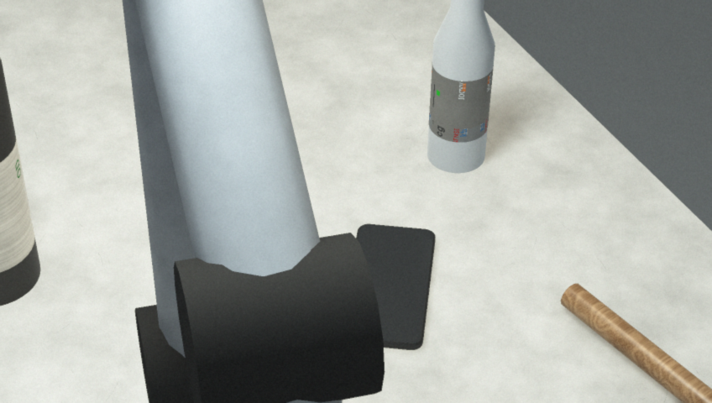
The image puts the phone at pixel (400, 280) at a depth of 1.28 m.
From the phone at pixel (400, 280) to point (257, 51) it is 0.58 m.
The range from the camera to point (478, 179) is 1.40 m.
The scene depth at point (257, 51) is 0.73 m.
